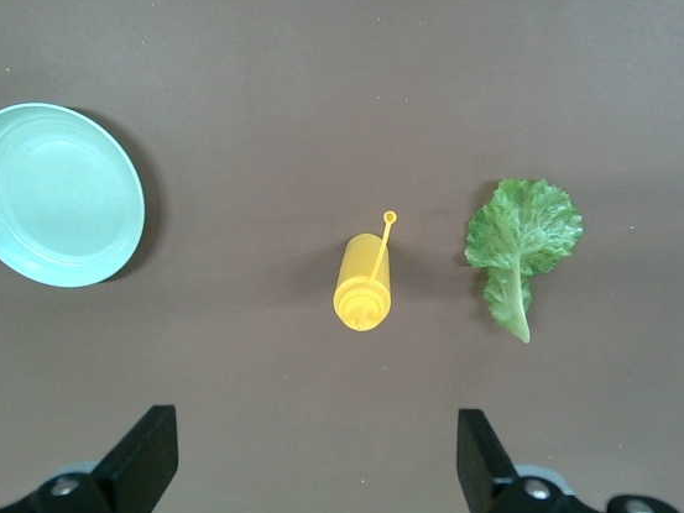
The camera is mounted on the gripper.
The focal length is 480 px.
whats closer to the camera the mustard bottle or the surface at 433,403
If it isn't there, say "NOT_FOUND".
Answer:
The mustard bottle
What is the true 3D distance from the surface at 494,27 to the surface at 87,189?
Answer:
Approx. 45.9 cm
